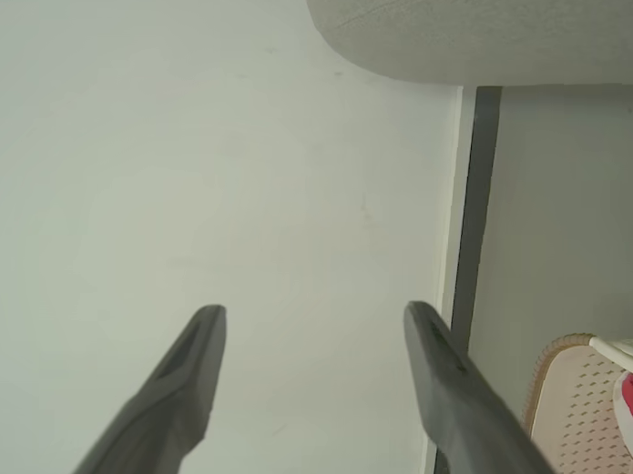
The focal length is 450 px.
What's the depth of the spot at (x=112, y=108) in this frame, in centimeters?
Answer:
About 55.1 cm.
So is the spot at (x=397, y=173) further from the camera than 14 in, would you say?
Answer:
Yes.
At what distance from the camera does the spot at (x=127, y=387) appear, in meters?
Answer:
Depth: 0.631 m.
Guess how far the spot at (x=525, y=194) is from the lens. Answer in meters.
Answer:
I'd estimate 0.621 m.
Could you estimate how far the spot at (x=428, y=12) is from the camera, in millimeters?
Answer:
Roughly 277 mm.
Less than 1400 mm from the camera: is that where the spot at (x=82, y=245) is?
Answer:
Yes.
